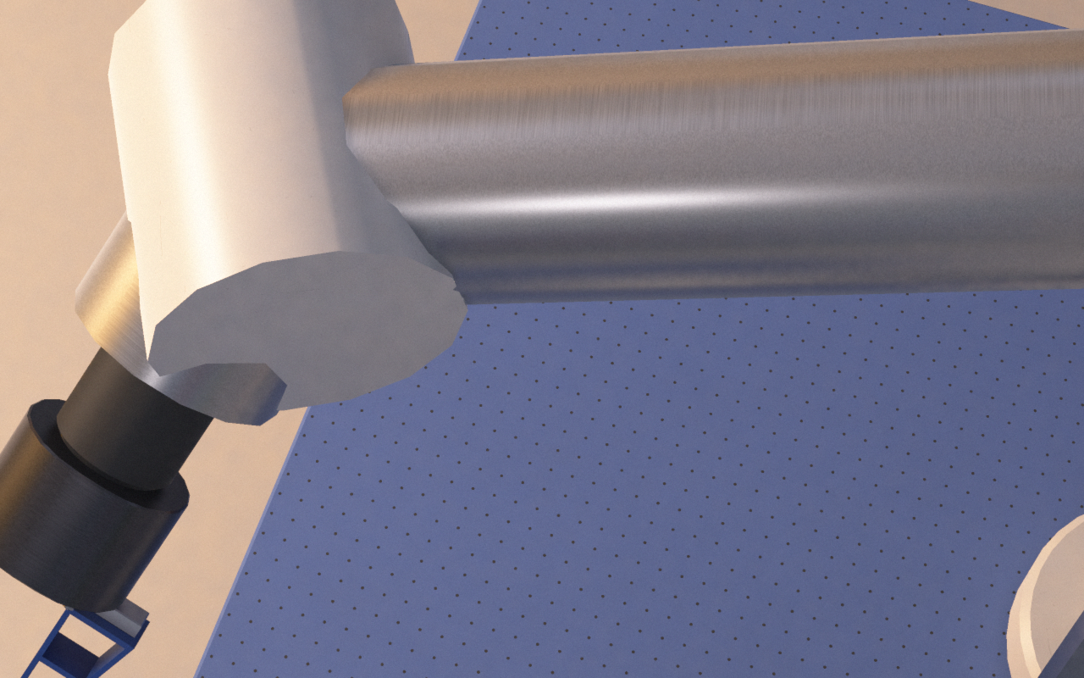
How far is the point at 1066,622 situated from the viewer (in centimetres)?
101.0

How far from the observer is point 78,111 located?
206.2 centimetres

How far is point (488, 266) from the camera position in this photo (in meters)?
0.707

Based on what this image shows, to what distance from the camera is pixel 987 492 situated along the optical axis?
107.8 centimetres

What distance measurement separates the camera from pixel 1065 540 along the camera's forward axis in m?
1.029

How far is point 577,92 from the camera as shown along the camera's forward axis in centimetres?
69.5

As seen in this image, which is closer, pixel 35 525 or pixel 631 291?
pixel 631 291

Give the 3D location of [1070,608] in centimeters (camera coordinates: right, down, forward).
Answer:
(24.1, 12.3, 101.4)

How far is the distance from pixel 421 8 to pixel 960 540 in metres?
1.182

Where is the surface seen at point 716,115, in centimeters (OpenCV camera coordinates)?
(5.3, -6.8, 68.0)

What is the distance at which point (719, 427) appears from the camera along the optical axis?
1090 millimetres

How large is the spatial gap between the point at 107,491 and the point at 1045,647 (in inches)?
18.06

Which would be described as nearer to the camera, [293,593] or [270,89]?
[270,89]

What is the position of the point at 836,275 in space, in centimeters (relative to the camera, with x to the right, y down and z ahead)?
(9.1, -2.0, 68.9)

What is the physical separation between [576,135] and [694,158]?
0.038 m

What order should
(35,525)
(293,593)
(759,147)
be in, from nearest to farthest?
1. (759,147)
2. (35,525)
3. (293,593)

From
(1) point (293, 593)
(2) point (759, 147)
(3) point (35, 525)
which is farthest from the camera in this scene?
(1) point (293, 593)

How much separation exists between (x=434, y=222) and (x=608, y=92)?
6.8 centimetres

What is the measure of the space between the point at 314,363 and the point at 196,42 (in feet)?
0.368

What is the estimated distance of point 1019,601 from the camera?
3.363 feet

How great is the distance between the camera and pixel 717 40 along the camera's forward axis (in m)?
1.198

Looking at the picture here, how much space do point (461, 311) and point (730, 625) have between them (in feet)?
1.181
